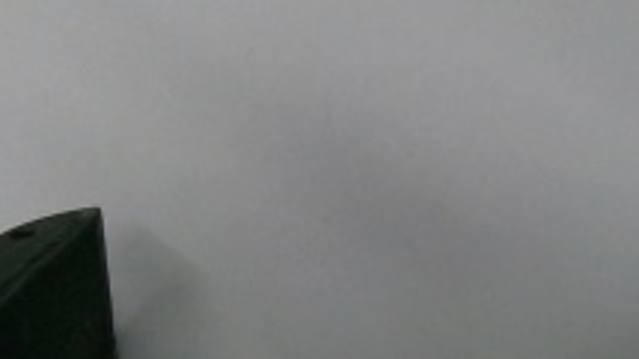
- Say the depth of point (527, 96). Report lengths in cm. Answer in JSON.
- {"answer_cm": 11.3}
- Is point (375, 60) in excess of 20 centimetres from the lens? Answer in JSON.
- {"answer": false}
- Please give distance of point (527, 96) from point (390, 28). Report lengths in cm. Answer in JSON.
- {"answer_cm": 2.9}
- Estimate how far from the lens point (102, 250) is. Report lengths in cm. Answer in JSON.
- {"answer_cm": 8.1}
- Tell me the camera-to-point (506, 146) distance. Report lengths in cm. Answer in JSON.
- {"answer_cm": 10.8}
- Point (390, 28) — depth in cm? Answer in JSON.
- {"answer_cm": 12.1}
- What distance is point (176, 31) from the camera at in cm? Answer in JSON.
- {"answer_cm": 12.3}
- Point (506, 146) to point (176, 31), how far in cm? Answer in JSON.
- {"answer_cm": 6.4}
